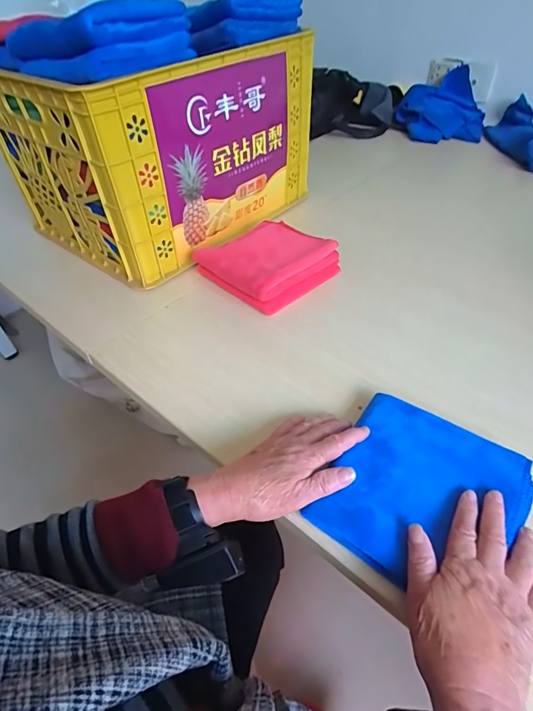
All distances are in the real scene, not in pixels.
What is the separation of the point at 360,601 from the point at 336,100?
1.479m

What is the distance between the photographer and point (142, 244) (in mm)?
662

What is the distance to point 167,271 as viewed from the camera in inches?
28.41

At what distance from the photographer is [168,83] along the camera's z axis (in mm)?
569

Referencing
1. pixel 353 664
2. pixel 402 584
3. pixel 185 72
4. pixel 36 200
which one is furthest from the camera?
pixel 353 664

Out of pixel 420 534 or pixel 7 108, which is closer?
pixel 420 534

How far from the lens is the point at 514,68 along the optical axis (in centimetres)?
118.1

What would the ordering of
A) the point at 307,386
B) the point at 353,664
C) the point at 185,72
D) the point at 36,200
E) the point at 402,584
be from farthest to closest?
the point at 353,664, the point at 36,200, the point at 185,72, the point at 307,386, the point at 402,584

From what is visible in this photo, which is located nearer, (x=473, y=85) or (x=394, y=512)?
(x=394, y=512)

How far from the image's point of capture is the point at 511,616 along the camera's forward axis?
0.959 feet

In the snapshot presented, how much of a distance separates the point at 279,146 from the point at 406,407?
23.43 inches

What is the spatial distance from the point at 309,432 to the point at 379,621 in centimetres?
79.3

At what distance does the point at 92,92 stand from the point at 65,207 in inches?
10.91

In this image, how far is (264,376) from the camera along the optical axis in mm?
522

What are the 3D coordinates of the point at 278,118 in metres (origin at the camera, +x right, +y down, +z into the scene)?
(0.021, -0.437, 0.757)

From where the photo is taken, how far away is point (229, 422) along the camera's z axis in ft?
1.564

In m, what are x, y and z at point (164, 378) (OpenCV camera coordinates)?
(-0.135, 0.031, 0.543)

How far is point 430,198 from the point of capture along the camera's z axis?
92.4 centimetres

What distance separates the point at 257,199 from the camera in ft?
2.677

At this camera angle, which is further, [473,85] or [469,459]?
[473,85]

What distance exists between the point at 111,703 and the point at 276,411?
0.338m

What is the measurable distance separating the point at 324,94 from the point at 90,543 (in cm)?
146.5

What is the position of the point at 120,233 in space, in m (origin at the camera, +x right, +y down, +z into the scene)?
(-0.223, -0.187, 0.628)
